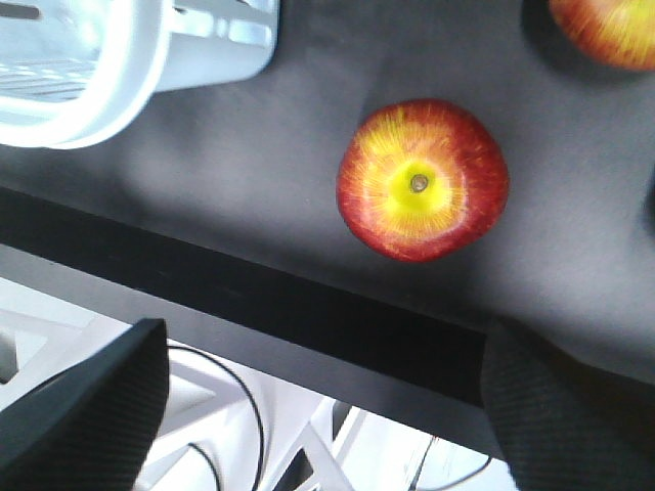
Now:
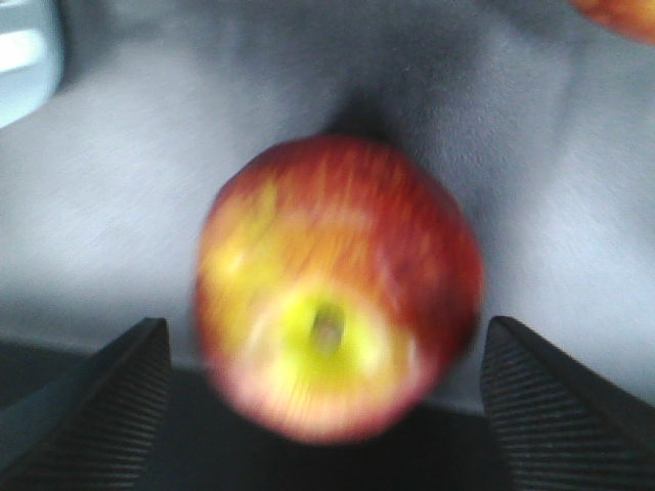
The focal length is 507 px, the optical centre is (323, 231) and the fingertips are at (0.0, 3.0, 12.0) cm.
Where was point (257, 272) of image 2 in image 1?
[388, 146]
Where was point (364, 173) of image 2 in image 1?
[451, 110]
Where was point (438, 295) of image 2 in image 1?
[482, 175]
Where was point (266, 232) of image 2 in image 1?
[395, 129]
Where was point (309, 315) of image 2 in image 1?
[410, 175]
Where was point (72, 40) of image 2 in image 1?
[279, 40]
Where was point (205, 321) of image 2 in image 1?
[353, 172]
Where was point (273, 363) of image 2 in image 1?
[387, 198]
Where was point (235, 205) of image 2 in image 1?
[379, 118]
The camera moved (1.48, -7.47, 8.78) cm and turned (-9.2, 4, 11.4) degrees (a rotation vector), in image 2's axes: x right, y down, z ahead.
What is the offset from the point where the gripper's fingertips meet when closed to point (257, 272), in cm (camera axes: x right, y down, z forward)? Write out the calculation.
Same point in image 1: (388, 146)
Lens distortion: small
With the camera's turn undone = (388, 146) rotated by (9.2, -4, -11.4) degrees = (327, 52)
Parallax in y = 52 - 272 = -220 px
Pixels from centre = 52 - 231 = -179 px
Depth = (focal length · move down - pixels from centre · move ahead) / parallax = (507 · (-7.47) - (-179) · 8.78) / (-220) = (-3787.29 - (-1571.62)) / (-220) = -2215.67 / (-220) = 10.1 cm
Right of the camera = (x - centre x) · depth / focal length = (257 - 323) · 10.1 / 507 = -1.3 cm
Down from the camera = (y - centre y) · depth / focal length = (272 - 231) · 10.1 / 507 = 0.8 cm
Offset = (right, down, depth) - fingertips = (-1.3, 0.8, 10.1) - (0.0, 3.0, 12.0) = (-1.3, -2.2, -1.9) cm
Between the fingers? no
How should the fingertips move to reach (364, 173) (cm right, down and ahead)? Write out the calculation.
Same point in image 1: (451, 110)
Lens distortion: small
With the camera's turn undone = (451, 110) rotated by (9.2, -4, -11.4) degrees = (385, 2)
Parallax in y = 2 - 173 = -171 px
Pixels from centre = 2 - 231 = -229 px
Depth = (focal length · move down - pixels from centre · move ahead) / parallax = (507 · (-7.47) - (-229) · 8.78) / (-171) = (-3787.29 - (-2010.62)) / (-171) = -1776.67 / (-171) = 10.4 cm
Right of the camera = (x - centre x) · depth / focal length = (364 - 323) · 10.4 / 507 = 0.8 cm
Down from the camera = (y - centre y) · depth / focal length = (173 - 231) · 10.4 / 507 = -1.2 cm
Offset = (right, down, depth) - fingertips = (0.8, -1.2, 10.4) - (0.0, 3.0, 12.0) = (0.8, -4.2, -1.6) cm
Between the fingers? no
